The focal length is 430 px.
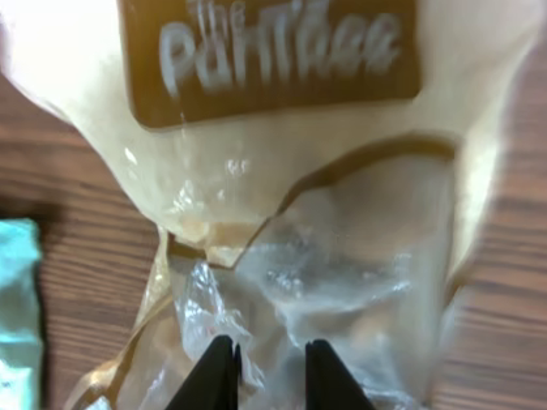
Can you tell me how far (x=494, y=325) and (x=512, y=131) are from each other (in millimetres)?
69

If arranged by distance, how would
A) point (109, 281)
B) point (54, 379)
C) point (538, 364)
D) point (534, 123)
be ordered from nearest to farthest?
point (534, 123), point (538, 364), point (109, 281), point (54, 379)

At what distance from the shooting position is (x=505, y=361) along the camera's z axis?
0.152 meters

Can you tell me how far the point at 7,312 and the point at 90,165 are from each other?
0.066 m

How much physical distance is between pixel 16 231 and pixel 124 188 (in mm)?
39

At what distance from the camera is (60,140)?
0.521 feet

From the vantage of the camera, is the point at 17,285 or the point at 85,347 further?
the point at 85,347

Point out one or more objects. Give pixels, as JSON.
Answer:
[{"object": "bag", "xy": [260, 167]}]

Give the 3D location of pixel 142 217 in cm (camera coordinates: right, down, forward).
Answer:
(-4.9, 0.5, 16.2)

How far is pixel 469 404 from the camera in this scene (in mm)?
161

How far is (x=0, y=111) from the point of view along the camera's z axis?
0.160 metres

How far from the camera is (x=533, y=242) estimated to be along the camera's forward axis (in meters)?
0.136

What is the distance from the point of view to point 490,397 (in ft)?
0.518

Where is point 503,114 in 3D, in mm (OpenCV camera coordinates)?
(69, -27, 125)

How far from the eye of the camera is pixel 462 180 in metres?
0.131

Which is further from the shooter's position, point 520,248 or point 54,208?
point 54,208

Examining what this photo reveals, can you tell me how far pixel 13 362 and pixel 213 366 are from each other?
0.137m

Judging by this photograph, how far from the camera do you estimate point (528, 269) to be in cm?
13.9
